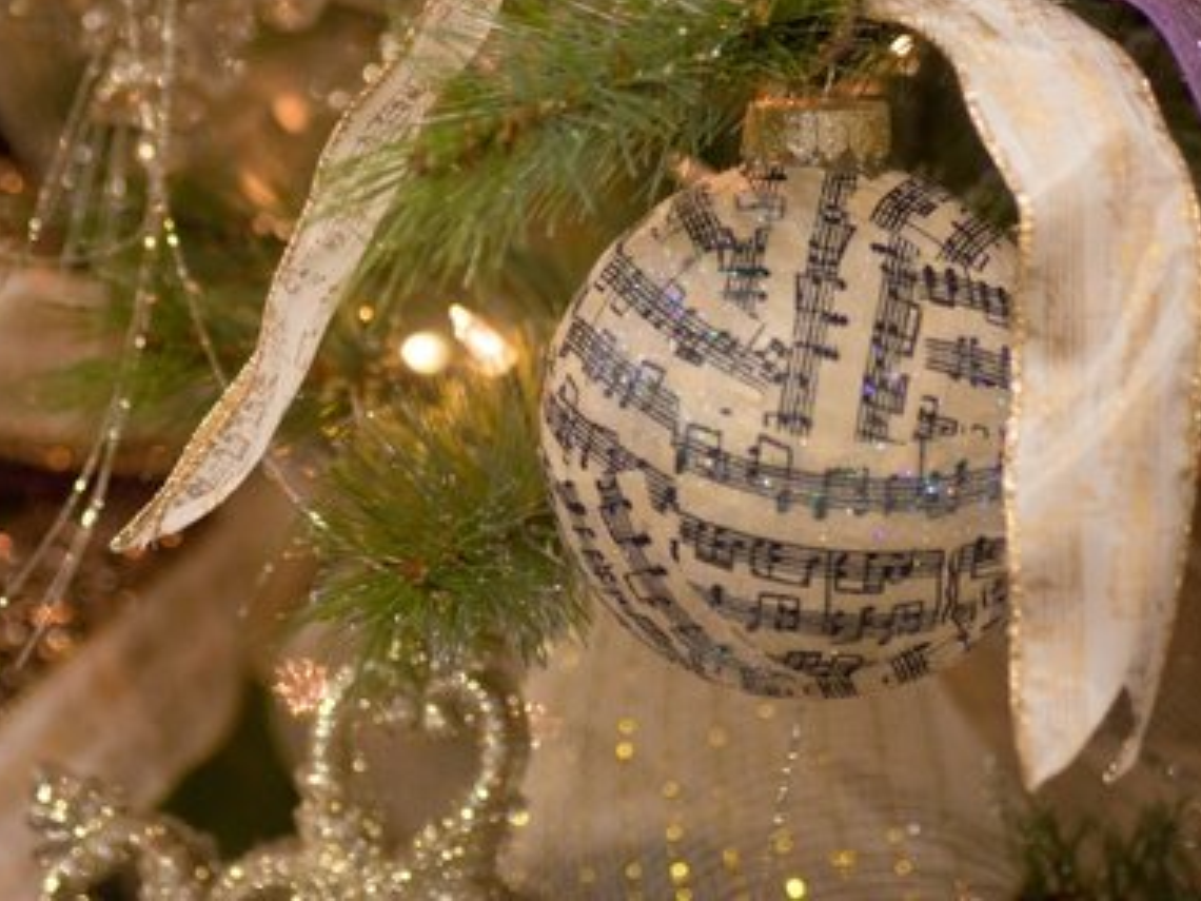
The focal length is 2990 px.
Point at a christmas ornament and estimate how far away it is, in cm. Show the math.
Location: (791, 422)
Endpoints: (779, 693), (804, 112)
Apparent size = sqrt((804 - 779)**2 + (693 - 112)**2) = 582 px
Actual size ~ 8.8 cm
Depth = focal length * actual size / apparent size = 2990 * 8.8 / 582 = 45.2 cm
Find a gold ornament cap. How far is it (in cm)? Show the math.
Location: (820, 131)
Endpoints: (744, 131), (892, 134)
Apparent size = sqrt((892 - 744)**2 + (134 - 131)**2) = 148 px
Actual size ~ 2.4 cm
Depth = focal length * actual size / apparent size = 2990 * 2.4 / 148 = 48.5 cm
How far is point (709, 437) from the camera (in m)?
0.450
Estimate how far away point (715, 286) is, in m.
0.456
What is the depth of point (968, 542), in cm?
45.4
